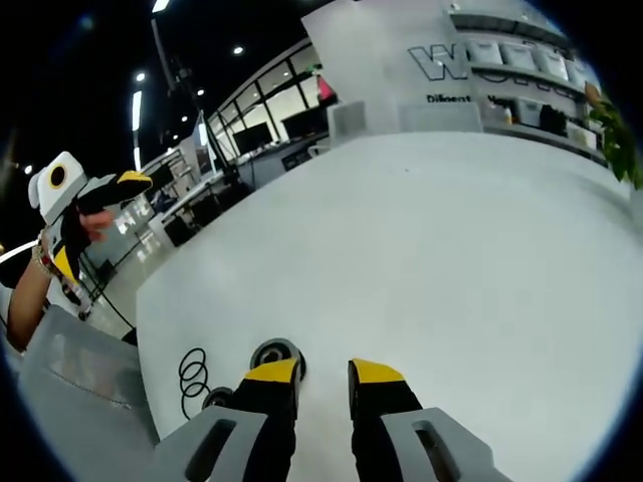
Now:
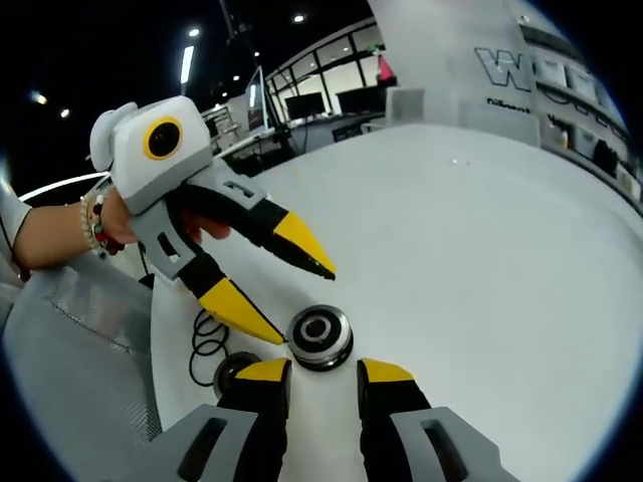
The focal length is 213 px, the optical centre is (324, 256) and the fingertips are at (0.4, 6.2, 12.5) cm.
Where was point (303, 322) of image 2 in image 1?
[261, 356]
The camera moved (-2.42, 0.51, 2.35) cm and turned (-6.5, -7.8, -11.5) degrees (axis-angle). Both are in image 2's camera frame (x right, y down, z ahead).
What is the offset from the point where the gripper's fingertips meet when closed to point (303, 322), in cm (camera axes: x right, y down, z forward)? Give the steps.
Same point in image 1: (261, 356)
Lens distortion: too large to triangulate
Estimated depth ≈ 13.3 cm
Right of the camera ≈ -1.3 cm
Down from the camera ≈ 4.3 cm
From the fingertips = (right, down, depth) − fingertips = (-1.3, 4.3, 13.3) − (0.4, 6.2, 12.5) = (-1.7, -1.9, 0.8) cm
If I closed now, would that point be between the fingertips? no
